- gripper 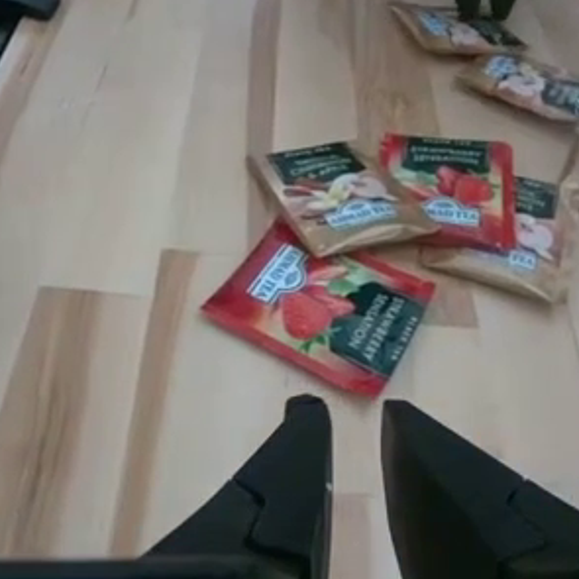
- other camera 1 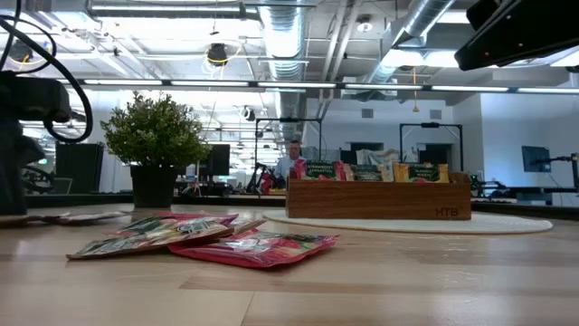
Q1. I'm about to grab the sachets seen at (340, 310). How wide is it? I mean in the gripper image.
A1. 7cm.

